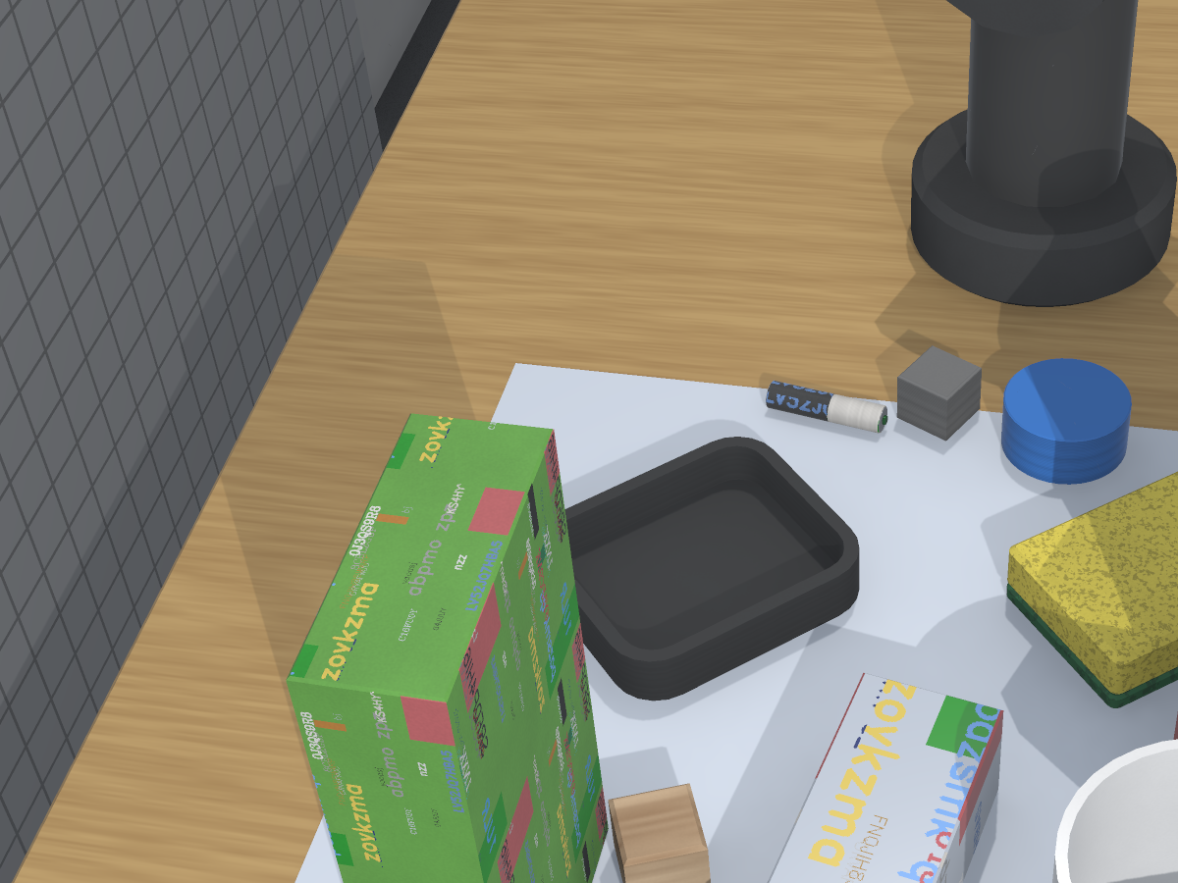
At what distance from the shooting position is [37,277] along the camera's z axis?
93.3 centimetres

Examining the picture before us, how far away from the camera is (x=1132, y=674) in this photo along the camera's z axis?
0.664 m

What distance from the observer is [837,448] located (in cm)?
77.3

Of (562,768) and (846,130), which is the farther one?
(846,130)

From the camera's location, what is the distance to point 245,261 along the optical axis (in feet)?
3.803

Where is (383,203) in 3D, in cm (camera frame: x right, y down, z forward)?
(-8.8, -10.2, 91.1)

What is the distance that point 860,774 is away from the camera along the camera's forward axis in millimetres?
615

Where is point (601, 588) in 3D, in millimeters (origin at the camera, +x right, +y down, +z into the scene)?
(4, 50, 729)

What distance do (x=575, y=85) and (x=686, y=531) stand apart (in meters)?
0.296

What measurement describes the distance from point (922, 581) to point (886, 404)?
0.091 m

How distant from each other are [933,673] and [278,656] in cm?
22.0

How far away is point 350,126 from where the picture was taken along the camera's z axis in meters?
1.300

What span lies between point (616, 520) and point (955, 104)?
0.967ft

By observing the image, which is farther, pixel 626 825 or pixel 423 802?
pixel 626 825

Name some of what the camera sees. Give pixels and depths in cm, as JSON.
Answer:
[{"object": "cylinder", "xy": [1065, 421], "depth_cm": 74.2}, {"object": "box", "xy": [455, 671], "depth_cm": 48.4}]

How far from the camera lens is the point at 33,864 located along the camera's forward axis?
2.190 ft

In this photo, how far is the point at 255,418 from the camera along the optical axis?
815 millimetres

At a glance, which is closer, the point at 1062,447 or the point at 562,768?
the point at 562,768
